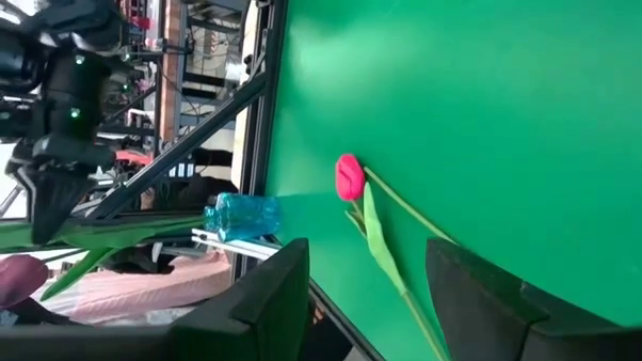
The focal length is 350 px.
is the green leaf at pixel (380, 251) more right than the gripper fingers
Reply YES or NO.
YES
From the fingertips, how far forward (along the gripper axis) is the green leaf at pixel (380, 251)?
approximately 16.5 centimetres
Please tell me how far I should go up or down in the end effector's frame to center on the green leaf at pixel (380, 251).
down 9.9 centimetres
